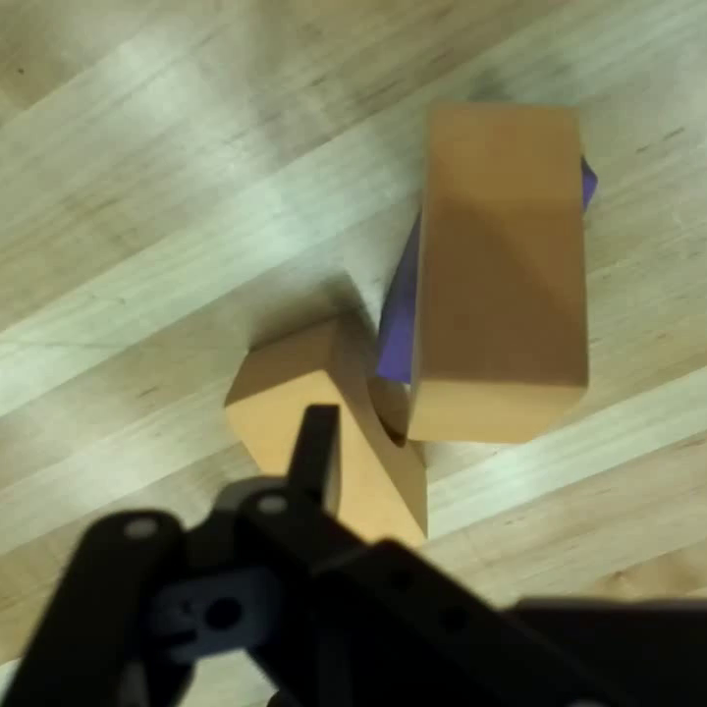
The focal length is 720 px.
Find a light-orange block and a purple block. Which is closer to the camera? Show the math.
Light-orange block: at (500, 361), depth ≈ 15.8 cm
Purple block: at (395, 340), depth ≈ 21.2 cm
Comparison: 15.8 < 21.2
Closer: light-orange block
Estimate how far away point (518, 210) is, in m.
0.169
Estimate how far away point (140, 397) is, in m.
0.270
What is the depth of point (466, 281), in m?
0.163
